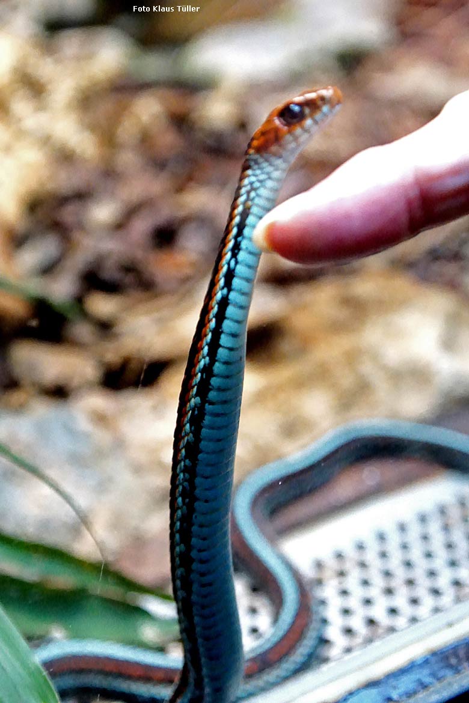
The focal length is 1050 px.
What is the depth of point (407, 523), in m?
0.329
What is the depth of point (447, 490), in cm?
34.7
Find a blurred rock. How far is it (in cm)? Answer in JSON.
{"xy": [53, 365], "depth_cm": 44.5}
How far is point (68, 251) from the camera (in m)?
0.499
